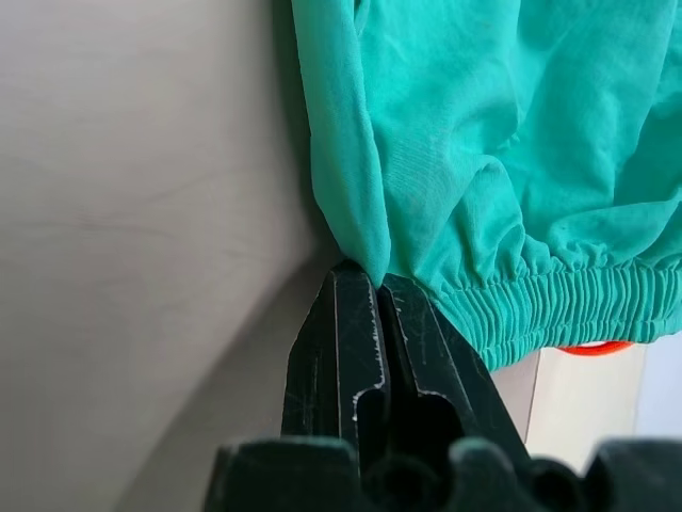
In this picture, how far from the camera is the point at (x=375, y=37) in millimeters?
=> I'd say 86 millimetres.
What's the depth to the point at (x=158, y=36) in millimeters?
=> Approximately 70 millimetres.
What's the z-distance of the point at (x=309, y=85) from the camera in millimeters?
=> That's 76 millimetres.
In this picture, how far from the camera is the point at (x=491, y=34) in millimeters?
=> Its depth is about 100 millimetres.
